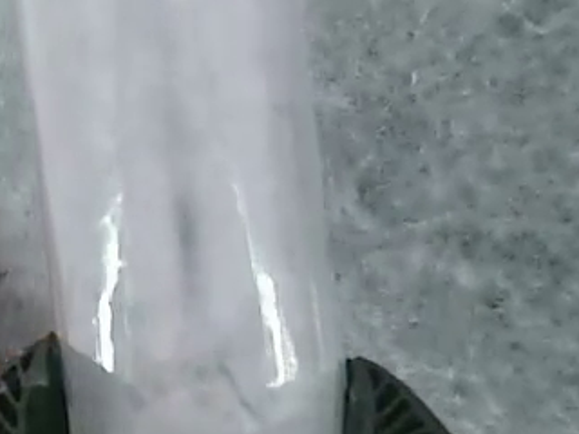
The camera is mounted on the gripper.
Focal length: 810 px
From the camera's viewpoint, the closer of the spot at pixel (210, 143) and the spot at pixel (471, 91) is the spot at pixel (210, 143).
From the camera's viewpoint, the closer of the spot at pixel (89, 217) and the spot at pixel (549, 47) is the spot at pixel (89, 217).
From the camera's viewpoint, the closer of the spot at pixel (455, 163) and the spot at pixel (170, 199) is the spot at pixel (170, 199).
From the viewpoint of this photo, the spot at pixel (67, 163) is one hundred thirty-one millimetres away.
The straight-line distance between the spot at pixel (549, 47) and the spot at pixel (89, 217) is one hundred thirty-four millimetres.
